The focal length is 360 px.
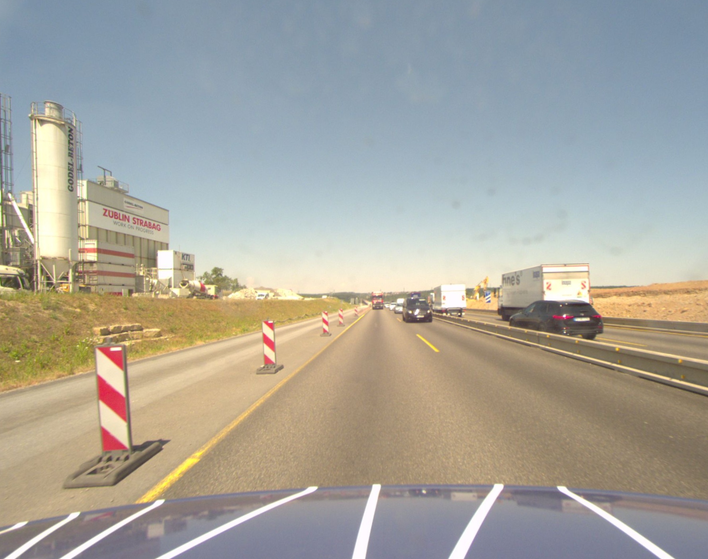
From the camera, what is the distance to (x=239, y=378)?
845 centimetres

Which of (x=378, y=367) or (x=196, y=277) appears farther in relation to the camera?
(x=196, y=277)

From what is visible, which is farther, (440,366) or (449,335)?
(449,335)

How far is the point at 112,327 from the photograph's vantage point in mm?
17210

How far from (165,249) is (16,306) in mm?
52102

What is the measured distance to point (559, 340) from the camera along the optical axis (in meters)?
9.32

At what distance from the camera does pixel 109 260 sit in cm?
4642

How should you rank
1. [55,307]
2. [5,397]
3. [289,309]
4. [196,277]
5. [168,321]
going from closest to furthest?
[5,397] → [55,307] → [168,321] → [289,309] → [196,277]

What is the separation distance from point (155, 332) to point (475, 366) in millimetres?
16512

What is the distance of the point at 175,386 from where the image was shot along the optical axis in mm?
7997

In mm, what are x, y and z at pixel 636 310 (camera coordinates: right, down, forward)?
(20105, 2229, 24188)

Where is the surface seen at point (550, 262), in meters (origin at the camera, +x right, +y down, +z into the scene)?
(10.08, -0.87, 17.88)

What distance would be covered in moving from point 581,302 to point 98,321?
904 inches

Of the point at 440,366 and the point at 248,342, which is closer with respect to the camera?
the point at 440,366

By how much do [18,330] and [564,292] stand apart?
74.0 ft

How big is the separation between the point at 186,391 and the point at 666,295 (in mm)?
61512

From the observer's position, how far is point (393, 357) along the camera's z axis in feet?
34.9

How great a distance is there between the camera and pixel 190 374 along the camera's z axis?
9.28 m

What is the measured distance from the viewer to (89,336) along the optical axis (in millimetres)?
15228

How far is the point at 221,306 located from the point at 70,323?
16.0 m

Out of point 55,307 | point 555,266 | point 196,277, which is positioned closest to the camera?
point 55,307

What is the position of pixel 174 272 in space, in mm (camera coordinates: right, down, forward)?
(-27565, -800, 58385)

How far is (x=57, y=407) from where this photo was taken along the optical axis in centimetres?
668
